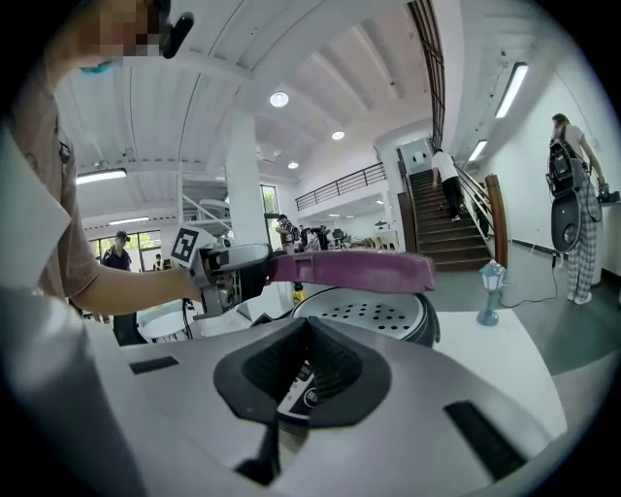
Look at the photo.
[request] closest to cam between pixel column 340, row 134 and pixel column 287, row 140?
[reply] pixel column 340, row 134
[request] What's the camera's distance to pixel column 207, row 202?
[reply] 1.25 m
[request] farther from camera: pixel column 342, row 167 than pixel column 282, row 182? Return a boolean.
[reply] false
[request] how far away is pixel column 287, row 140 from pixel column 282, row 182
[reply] 2.48 m
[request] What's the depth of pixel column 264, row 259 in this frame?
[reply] 0.19 m
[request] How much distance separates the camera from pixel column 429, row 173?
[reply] 4.14 m
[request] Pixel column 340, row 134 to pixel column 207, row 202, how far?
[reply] 6.16 m
